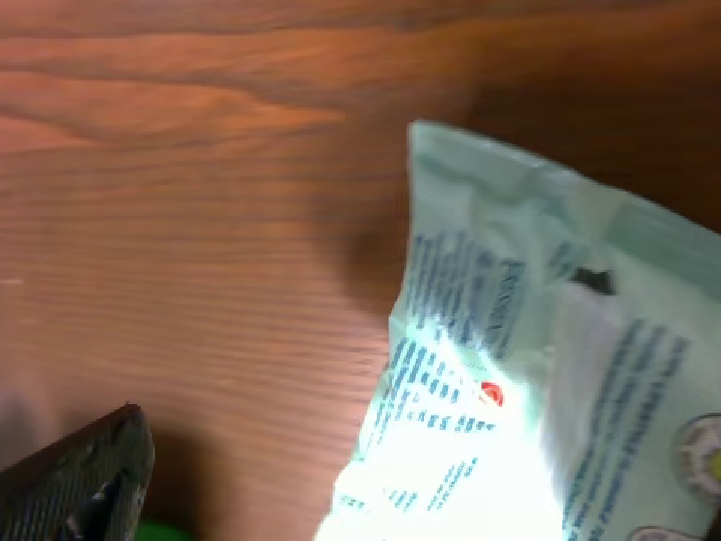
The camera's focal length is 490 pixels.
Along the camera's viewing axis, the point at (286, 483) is 15.3 cm out.
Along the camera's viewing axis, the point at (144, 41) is 15.8 cm out.
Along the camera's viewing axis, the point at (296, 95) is 13.4 cm out.
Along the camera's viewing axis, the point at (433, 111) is 11.7 cm out.
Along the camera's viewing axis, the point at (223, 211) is 15.1 cm out.
